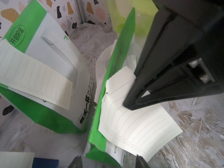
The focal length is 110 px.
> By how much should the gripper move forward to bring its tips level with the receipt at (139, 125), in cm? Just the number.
4.2
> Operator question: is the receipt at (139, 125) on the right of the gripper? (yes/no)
Yes
